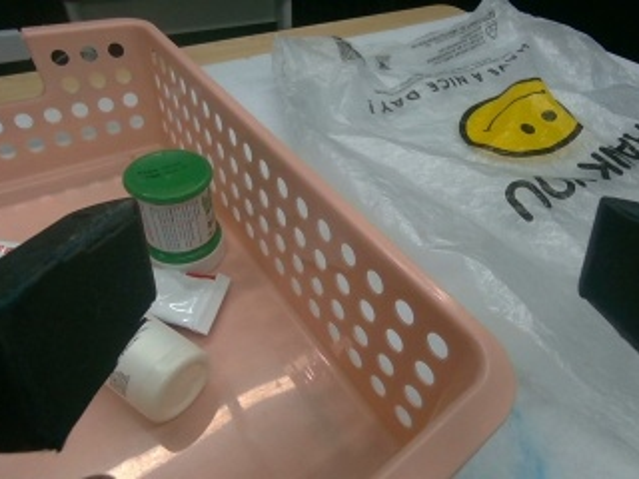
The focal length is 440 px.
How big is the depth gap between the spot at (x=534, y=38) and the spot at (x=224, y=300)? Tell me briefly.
By about 23.9 cm.
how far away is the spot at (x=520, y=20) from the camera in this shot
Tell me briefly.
Maybe 47.2 cm.
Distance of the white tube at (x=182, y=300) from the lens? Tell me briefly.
About 20.8 cm.
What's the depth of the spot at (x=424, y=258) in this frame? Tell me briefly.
Approximately 24.8 cm.
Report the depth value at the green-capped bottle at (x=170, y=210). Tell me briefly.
Roughly 20.0 cm.
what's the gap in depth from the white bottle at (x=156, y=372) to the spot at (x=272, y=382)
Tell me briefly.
Something like 2.8 cm.
